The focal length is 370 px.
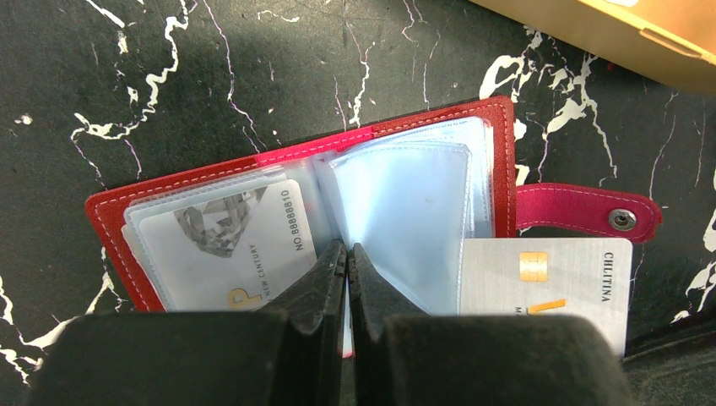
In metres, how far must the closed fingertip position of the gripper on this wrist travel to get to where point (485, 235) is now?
0.058

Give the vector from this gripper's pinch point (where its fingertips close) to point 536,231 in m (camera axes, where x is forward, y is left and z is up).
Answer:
(0.026, -0.092, 0.006)

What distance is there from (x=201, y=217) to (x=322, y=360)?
0.279 feet

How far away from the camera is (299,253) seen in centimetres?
13.8

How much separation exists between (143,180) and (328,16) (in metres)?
0.084

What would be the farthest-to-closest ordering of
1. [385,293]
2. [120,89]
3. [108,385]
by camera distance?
[120,89] → [385,293] → [108,385]

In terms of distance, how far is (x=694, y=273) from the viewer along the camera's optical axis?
217mm

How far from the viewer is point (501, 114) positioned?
0.481 ft

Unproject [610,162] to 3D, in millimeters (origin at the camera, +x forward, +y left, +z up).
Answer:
(170, -123, 21)

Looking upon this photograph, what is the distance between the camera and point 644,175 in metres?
0.178

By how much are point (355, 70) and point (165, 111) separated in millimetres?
65

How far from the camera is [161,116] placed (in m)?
0.119

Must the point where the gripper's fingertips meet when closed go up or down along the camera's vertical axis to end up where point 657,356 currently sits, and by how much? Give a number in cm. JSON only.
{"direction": "down", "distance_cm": 3.0}

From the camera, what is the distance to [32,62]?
10.6 cm

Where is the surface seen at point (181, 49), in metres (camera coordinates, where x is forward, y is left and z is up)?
(0.113, 0.053, 0.049)

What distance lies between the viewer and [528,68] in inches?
5.63

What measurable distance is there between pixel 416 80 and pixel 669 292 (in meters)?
0.213

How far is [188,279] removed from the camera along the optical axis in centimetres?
12.9

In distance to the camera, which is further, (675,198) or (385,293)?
(675,198)

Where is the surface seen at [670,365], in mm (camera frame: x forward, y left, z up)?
(111, -98, -49)

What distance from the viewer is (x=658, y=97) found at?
0.163 m

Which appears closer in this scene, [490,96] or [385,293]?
[385,293]

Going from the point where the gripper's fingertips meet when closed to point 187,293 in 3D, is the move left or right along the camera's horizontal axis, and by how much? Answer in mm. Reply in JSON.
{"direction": "left", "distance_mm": 56}

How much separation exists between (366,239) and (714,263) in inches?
9.03

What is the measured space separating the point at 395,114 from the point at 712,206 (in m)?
0.195

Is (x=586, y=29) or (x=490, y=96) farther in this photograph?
(x=490, y=96)

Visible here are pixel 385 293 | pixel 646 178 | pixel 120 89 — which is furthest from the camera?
pixel 646 178
